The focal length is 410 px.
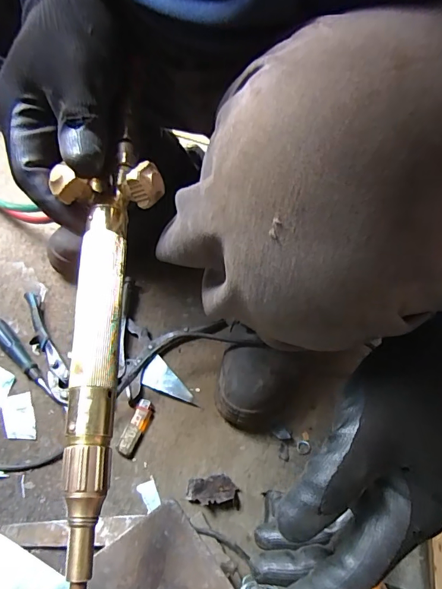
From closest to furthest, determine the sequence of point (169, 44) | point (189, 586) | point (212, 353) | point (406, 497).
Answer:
1. point (406, 497)
2. point (189, 586)
3. point (169, 44)
4. point (212, 353)

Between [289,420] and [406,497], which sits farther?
[289,420]

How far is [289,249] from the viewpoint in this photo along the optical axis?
0.171 m

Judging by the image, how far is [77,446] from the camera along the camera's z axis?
0.209 m

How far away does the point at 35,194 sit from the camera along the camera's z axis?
0.269m

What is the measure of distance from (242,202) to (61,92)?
0.167 meters

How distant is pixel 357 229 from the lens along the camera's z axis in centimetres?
16.3

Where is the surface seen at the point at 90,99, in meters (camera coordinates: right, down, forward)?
(-0.082, -0.118, 0.268)

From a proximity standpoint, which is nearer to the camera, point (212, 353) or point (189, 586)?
point (189, 586)

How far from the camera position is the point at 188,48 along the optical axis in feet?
1.112

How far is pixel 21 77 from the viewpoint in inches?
10.68

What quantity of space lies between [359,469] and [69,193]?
0.232 meters

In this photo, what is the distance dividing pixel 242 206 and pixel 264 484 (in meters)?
0.440

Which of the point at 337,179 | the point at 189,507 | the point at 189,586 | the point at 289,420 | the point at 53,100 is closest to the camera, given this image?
the point at 337,179

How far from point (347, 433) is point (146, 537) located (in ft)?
0.509

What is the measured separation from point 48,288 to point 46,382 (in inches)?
6.98

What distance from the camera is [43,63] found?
27.0 cm

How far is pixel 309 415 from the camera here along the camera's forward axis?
22.49 inches

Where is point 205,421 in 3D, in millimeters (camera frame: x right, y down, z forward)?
(-22, 180, 553)

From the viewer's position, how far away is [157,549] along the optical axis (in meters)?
0.251

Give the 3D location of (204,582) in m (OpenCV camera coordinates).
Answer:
(-0.011, 0.186, 0.241)

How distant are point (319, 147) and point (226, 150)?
1.67 inches

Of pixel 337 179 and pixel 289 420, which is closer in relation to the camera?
pixel 337 179
